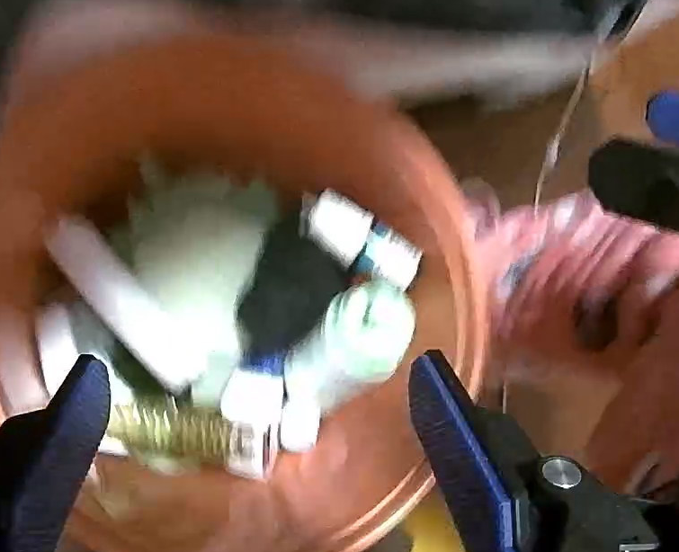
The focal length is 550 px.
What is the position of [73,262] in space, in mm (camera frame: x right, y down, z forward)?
(-144, -5, 277)

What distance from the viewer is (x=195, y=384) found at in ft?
1.00

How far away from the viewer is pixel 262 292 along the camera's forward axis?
1.013ft

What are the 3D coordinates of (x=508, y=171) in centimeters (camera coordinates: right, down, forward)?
(20.2, -12.0, 62.8)

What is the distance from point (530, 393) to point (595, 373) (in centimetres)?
29.7

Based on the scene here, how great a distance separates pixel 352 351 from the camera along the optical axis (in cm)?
29.6

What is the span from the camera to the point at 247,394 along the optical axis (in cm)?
31.2

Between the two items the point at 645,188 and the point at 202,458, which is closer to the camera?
the point at 645,188

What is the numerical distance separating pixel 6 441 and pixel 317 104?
0.697 ft

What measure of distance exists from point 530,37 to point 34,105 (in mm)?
199

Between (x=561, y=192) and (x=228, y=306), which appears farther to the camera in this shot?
(x=561, y=192)

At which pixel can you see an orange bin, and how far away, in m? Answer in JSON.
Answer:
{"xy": [42, 157], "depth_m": 0.205}

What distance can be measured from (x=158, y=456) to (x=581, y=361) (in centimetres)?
26.4

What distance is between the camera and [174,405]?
302mm

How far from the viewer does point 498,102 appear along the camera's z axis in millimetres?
637

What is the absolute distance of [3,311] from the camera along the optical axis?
0.21 meters

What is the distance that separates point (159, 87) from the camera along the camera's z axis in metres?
0.23

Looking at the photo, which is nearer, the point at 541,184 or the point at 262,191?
the point at 262,191
